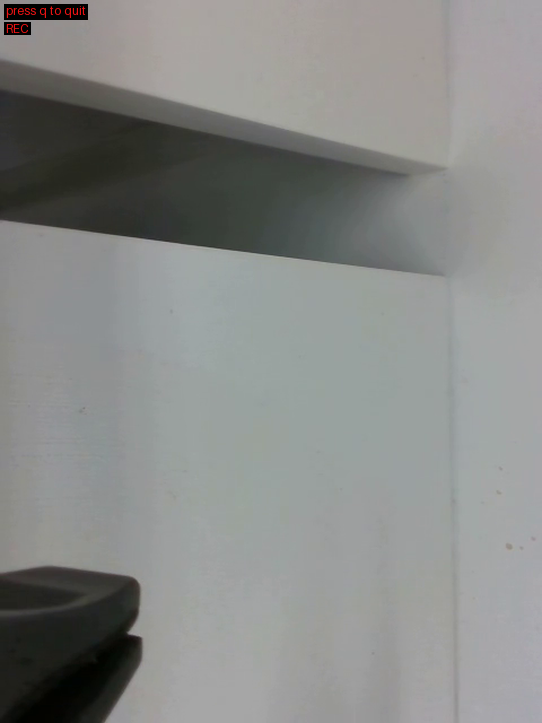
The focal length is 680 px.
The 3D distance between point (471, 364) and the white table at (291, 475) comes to 22.3 cm.
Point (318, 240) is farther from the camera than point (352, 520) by 18.1 cm.
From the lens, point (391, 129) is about 51.0 cm away.
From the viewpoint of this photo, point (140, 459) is 32.6 cm away.
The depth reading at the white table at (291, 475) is 41.6 cm.
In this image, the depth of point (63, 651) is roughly 8.5 cm.
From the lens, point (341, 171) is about 63.3 cm away.
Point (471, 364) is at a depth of 56.3 cm.
